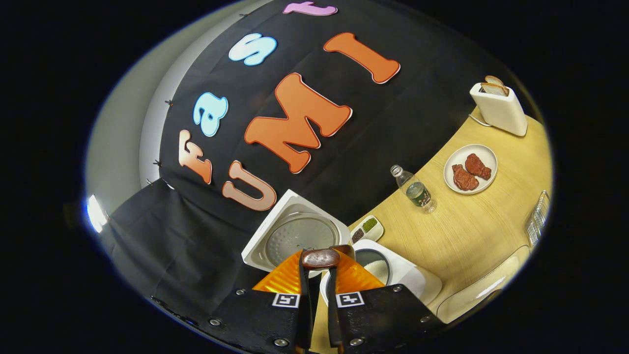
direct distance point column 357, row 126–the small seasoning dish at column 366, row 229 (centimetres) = 49.0
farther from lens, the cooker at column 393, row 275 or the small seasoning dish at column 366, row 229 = small seasoning dish
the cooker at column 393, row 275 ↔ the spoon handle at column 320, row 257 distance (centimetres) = 22.3
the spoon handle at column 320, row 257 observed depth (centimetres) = 10.8
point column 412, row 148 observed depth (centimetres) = 57.2
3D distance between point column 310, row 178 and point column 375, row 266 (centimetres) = 48.6
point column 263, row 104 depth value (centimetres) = 54.6
